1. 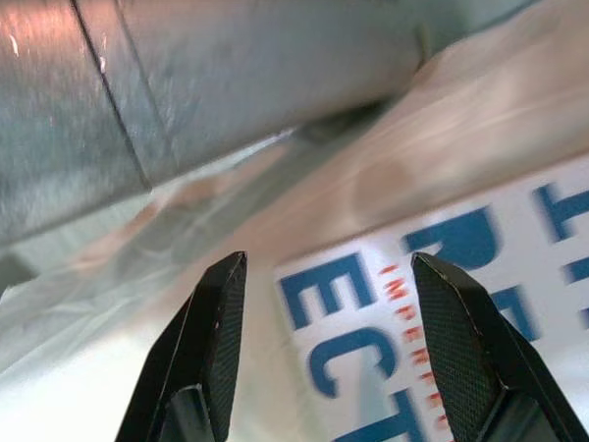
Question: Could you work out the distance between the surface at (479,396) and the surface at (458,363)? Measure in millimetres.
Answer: The distance is about 8 mm.

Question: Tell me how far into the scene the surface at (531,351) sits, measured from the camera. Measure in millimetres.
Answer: 73 mm from the camera.

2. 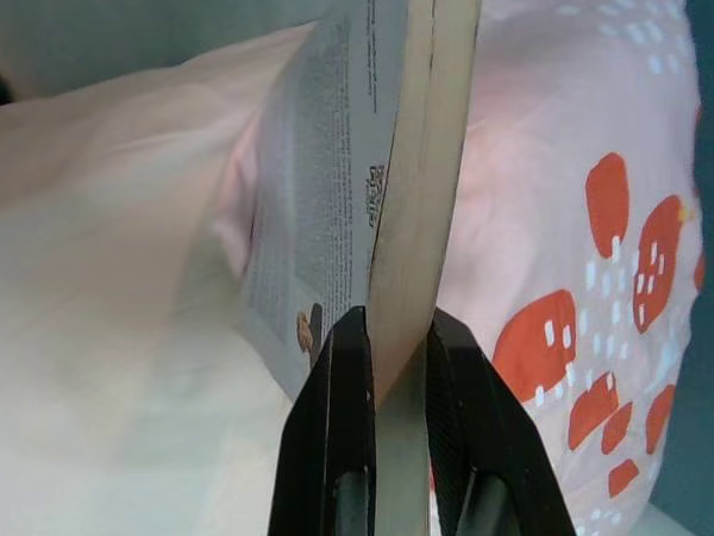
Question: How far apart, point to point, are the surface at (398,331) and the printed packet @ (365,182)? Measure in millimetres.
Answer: Close to 38 mm.

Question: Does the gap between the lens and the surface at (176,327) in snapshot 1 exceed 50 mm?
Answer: yes

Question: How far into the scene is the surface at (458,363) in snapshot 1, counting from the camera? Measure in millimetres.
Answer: 81 mm.

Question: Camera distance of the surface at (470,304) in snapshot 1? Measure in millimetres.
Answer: Roughly 81 mm.

